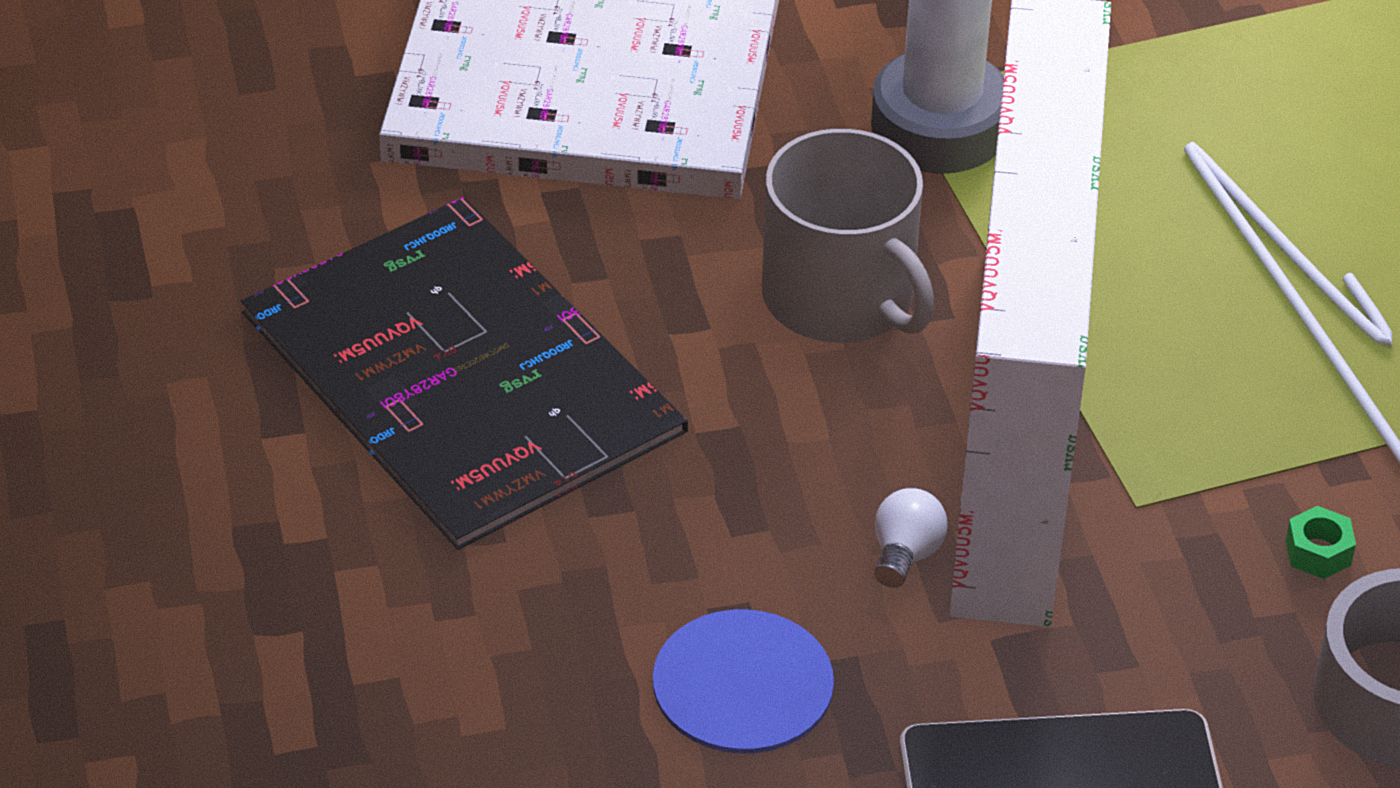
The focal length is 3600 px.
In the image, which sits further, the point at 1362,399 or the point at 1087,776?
the point at 1362,399

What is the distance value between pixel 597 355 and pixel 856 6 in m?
0.35

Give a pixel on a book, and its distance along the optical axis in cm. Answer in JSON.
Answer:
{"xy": [463, 371], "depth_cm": 197.1}

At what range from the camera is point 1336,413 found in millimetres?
1971

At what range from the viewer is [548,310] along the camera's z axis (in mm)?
2005

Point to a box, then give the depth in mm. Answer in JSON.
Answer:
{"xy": [1033, 313], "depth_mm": 1747}

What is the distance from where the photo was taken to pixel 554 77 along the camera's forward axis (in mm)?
2124

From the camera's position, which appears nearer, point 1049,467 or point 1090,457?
point 1049,467

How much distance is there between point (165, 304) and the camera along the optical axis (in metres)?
2.02

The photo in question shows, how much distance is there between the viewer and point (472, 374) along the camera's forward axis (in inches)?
77.53

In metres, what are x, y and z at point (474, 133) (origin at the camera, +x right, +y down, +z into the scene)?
(-0.131, -0.151, 2.088)

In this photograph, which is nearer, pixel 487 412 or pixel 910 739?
pixel 910 739

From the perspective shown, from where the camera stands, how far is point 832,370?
199.0cm

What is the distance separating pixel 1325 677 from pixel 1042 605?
0.485 feet

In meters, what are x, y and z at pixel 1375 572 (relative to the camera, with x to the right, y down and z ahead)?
(0.343, 0.091, 1.828)

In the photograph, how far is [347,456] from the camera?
193.8cm

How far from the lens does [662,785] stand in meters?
1.78

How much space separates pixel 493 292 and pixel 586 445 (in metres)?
0.13

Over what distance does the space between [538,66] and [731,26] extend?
0.12 metres
